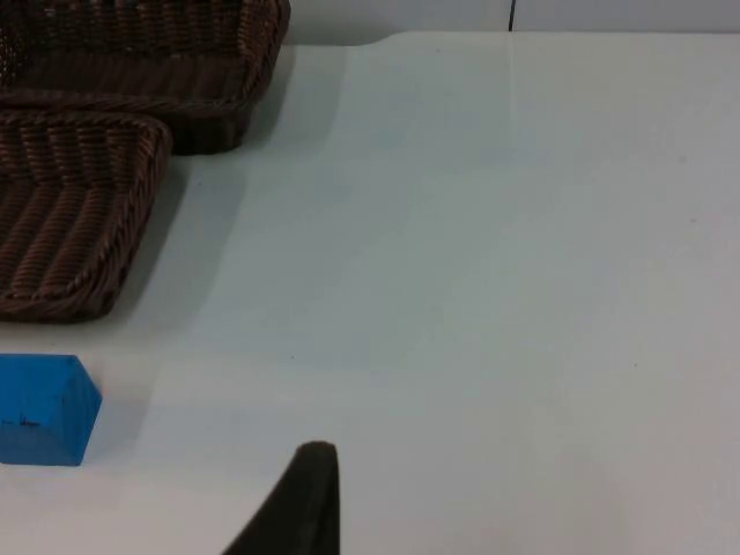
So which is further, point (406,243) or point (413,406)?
point (406,243)
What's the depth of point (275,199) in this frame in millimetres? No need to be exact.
579 mm
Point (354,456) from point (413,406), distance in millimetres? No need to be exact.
50 mm
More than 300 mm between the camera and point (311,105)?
yep
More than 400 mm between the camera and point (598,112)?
yep
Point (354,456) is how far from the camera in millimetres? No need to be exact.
427 mm
